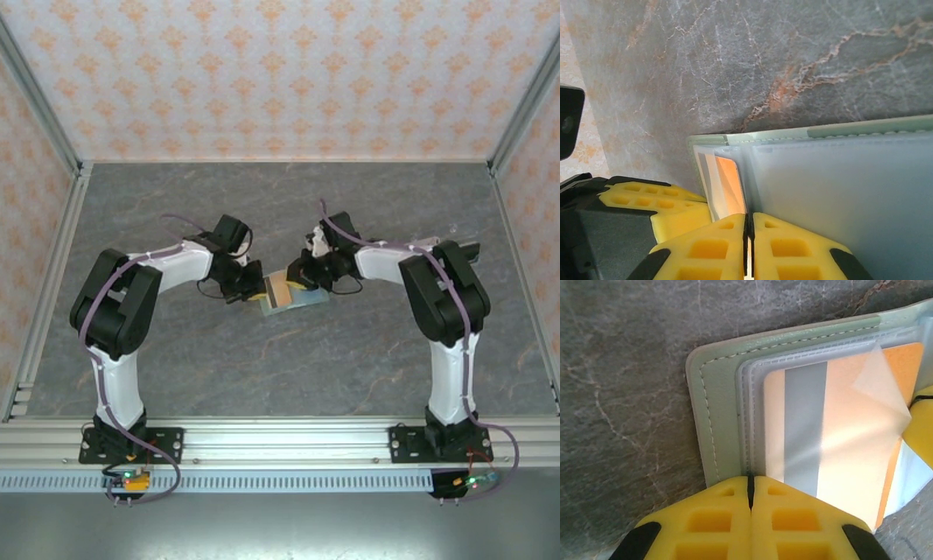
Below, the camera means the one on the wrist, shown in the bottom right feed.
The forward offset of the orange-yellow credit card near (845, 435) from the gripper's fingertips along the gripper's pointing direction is 0.011 meters.
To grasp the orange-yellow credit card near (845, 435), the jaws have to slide right.
